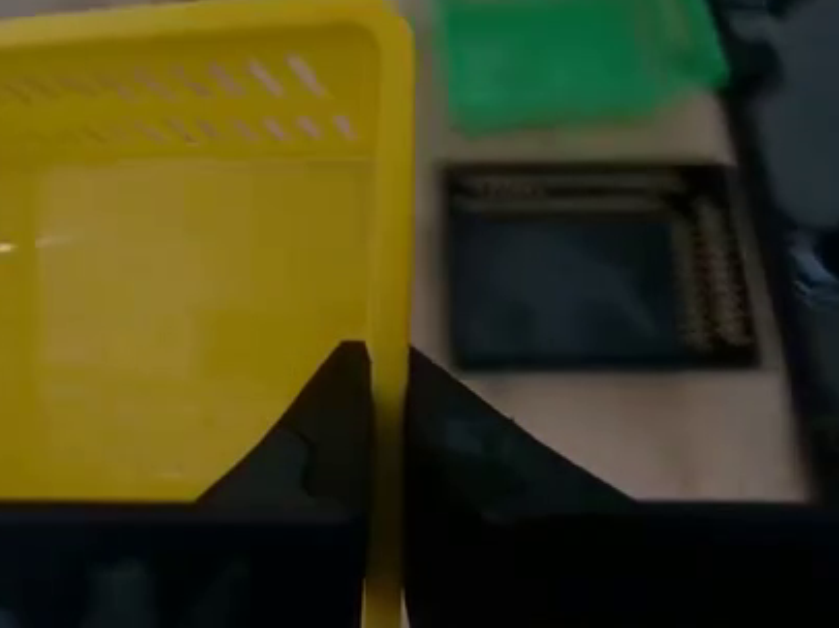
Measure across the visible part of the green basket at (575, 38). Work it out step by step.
Physical size ≈ 15.5 cm
Edge pixels: (436, 36), (705, 6)
Size in the image = √((705 - 436)² + (36 - 6)²) = 271 px
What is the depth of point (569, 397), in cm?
36.9
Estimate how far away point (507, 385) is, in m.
0.37
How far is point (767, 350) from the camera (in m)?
0.37
